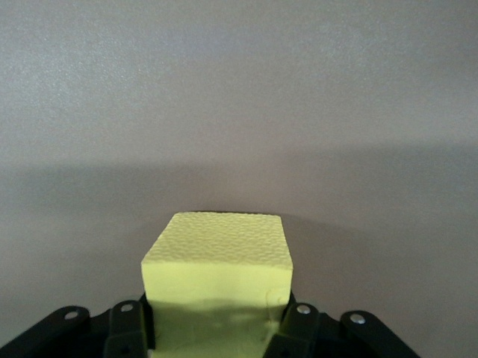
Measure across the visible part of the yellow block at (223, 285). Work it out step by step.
True size: about 5.9 cm
Edges: (144, 285), (290, 285)
Size in pixels = 290 - 144 = 146 px
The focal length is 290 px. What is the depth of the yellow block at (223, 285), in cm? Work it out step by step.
Distance from the camera = focal length * true size / size in pixels = 290 * 5.9 / 146 = 11.7 cm
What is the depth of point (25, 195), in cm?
17.7
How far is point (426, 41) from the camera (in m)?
0.147
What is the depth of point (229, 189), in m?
0.170
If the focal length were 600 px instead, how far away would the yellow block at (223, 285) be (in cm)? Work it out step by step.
Distance from the camera = focal length * true size / size in pixels = 600 * 5.9 / 146 = 24.2 cm
